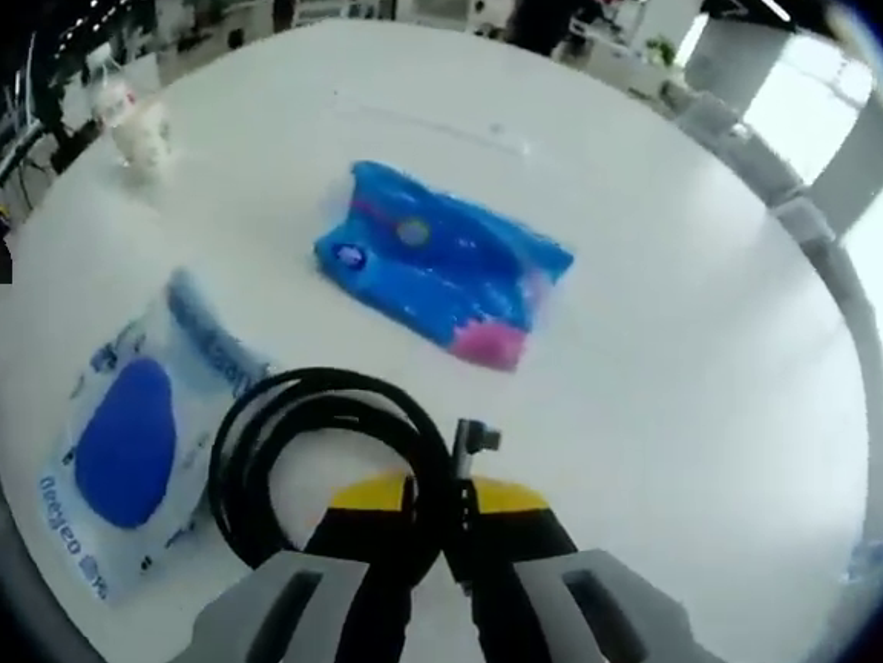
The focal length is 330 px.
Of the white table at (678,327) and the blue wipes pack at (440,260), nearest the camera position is the blue wipes pack.
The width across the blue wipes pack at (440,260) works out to 0.074 m.
